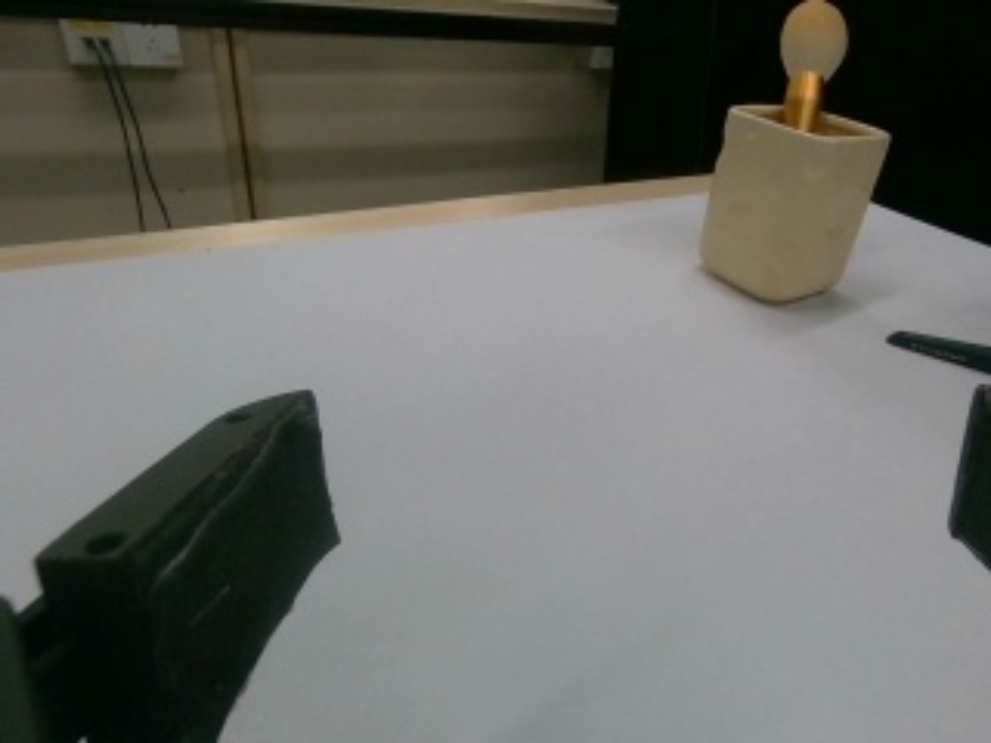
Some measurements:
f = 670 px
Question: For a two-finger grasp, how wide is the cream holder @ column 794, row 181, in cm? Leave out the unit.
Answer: 9.6

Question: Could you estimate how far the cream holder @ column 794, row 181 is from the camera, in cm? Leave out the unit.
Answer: 39.4

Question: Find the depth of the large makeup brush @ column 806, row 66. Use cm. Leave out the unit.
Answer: 43.3

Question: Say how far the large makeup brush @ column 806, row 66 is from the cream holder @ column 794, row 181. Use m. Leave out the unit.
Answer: 0.096

